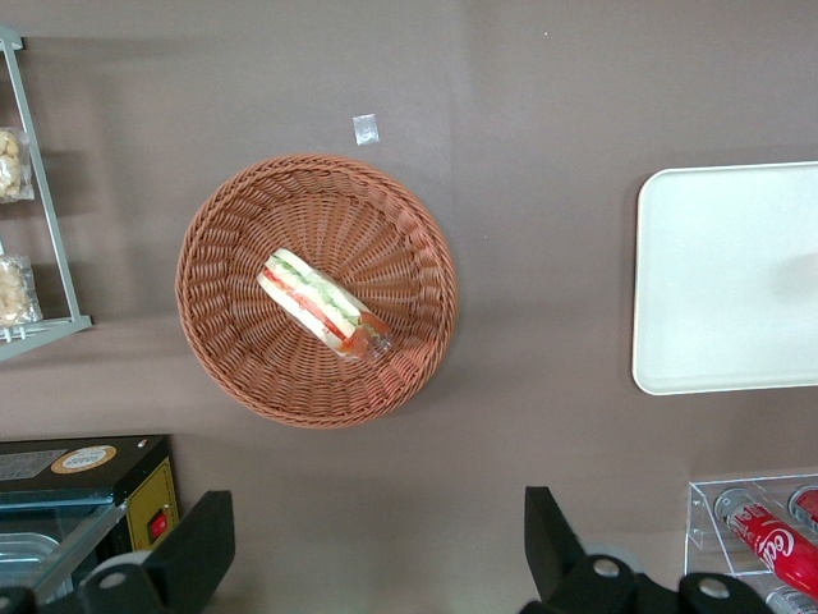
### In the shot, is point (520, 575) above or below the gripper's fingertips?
Below

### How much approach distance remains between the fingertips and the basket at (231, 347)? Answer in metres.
Around 0.399 m

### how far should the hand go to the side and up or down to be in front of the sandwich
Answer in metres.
0.073 m to the left, then 0.007 m up

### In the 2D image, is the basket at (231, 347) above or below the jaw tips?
Above

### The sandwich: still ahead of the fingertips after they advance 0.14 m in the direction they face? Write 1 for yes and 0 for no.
1

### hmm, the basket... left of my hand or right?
Left

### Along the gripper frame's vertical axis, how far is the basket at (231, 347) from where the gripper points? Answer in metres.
0.051 m down

